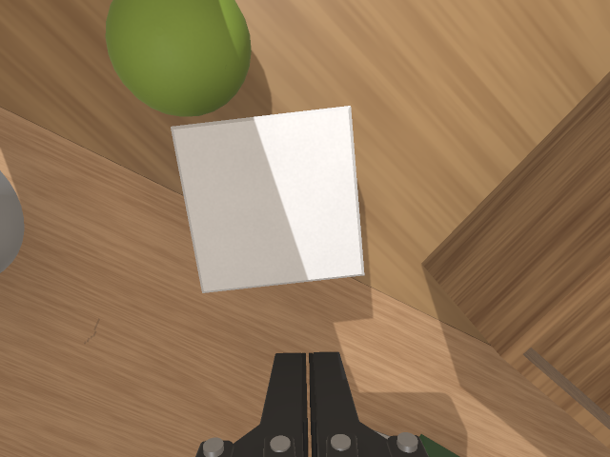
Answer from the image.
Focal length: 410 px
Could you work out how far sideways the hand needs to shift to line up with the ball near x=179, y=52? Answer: 1.3 in to the left
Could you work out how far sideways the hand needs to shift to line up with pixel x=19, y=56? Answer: 3.8 in to the left
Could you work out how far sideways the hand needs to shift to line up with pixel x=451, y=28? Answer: 1.9 in to the right
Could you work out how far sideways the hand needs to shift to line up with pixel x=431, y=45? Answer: 1.6 in to the right
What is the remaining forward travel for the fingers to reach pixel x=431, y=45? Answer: 1.1 in
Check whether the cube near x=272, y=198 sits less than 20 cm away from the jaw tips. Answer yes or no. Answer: yes
